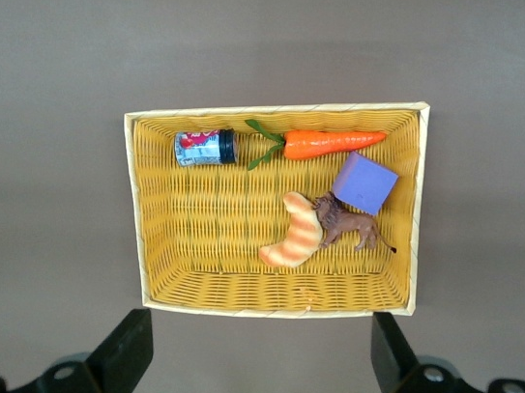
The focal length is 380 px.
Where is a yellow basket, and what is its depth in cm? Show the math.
Position in the image: (269, 110)
Opposite edges: (134, 215), (420, 209)
Span in the image = sqrt((420 - 134)**2 + (215 - 209)**2) = 286 px
Actual span ~ 38.2 cm
Depth = focal length * actual span / span in the image = 380 * 38.2 / 286 = 50.8 cm
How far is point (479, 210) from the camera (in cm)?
54.7
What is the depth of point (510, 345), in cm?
58.2
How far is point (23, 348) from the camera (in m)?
0.628
